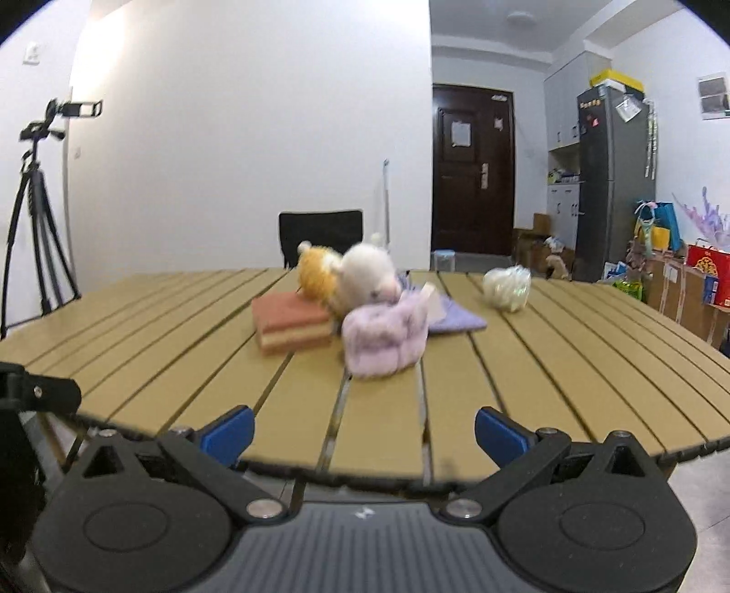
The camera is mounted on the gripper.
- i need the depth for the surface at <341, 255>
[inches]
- roughly 54.5 inches
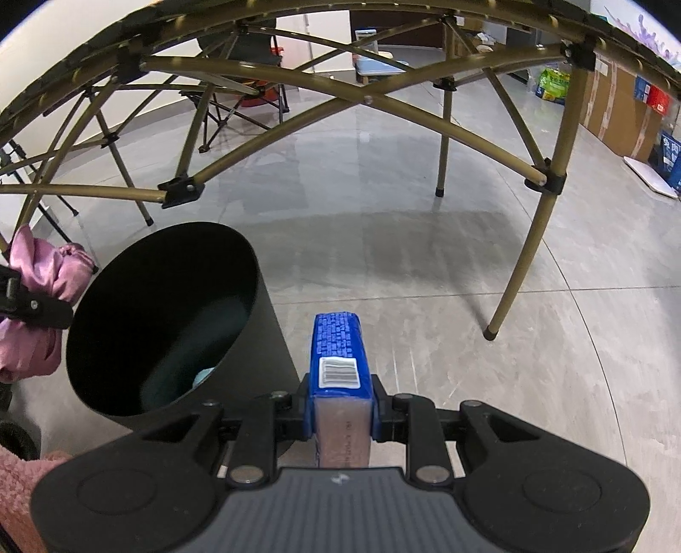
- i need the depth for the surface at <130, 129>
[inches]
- roughly 62.4 inches
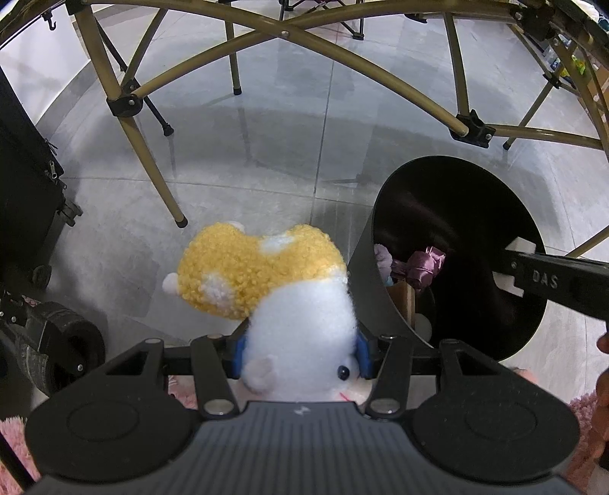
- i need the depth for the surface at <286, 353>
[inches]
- roughly 4.0 inches
